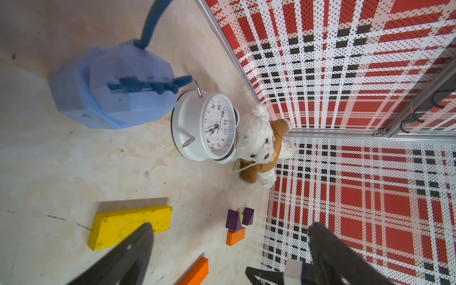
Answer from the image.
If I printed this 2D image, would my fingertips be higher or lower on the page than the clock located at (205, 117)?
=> lower
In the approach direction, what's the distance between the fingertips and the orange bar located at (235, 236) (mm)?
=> about 207 mm
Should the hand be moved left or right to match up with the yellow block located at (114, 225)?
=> left
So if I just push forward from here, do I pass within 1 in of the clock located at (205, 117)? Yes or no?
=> no
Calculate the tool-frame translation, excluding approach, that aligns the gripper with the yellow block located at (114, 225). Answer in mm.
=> 119 mm to the left; 59 mm down
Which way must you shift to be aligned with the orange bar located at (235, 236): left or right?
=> right
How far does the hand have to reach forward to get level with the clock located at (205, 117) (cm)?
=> about 15 cm
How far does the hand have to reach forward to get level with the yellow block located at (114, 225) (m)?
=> about 0.05 m
